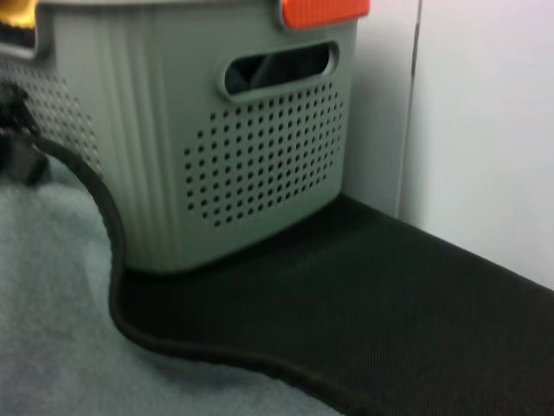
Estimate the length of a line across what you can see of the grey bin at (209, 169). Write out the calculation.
True size ≈ 25.6 cm
Edges: (44, 136), (345, 136)
Apparent size = 345 - 44 = 301 px
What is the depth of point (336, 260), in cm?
44.3
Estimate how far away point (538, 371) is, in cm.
33.5
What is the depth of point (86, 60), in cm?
31.5
